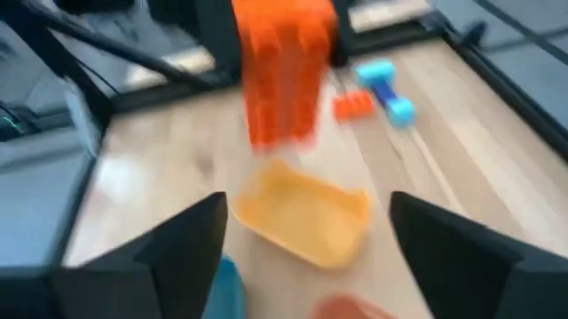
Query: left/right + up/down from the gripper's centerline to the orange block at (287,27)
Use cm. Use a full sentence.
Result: To face the orange block at (287,27) head-on, the hand should translate 0.9 centimeters to the left and 6.2 centimeters up.
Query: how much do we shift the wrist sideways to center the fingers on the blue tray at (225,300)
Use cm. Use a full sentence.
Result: The lateral shift required before the jaws line up with the blue tray at (225,300) is 7.8 centimeters to the left.
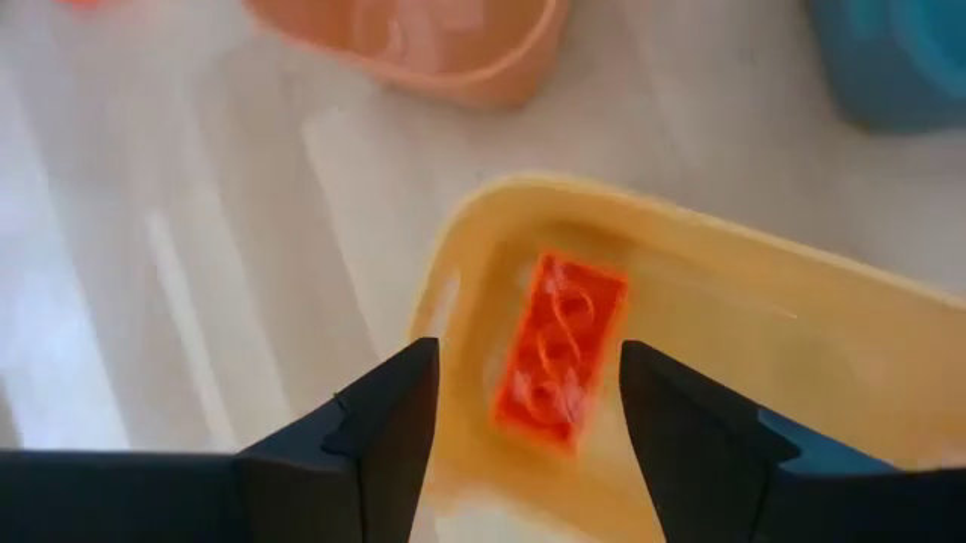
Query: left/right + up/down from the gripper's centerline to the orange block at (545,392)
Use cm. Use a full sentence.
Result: To face the orange block at (545,392) head-on, the hand should translate 1.3 centimeters to the right and 5.5 centimeters down.
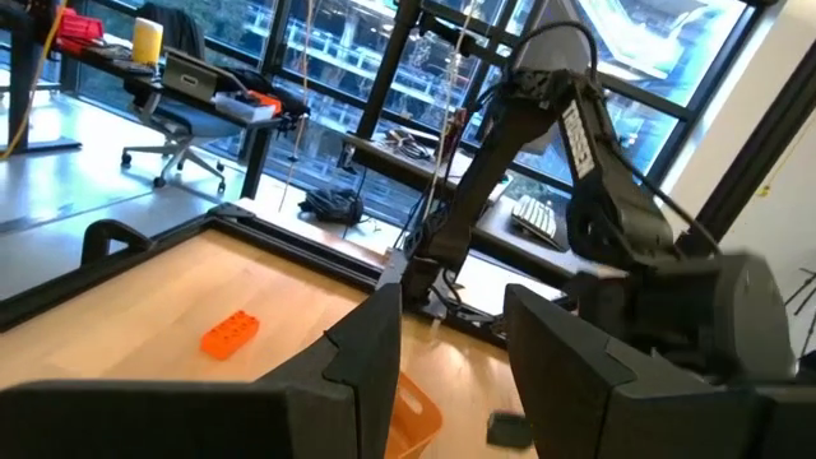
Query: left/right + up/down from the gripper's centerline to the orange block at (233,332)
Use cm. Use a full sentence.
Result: To face the orange block at (233,332) head-on, the hand should translate 21.9 centimeters to the left and 21.6 centimeters down.
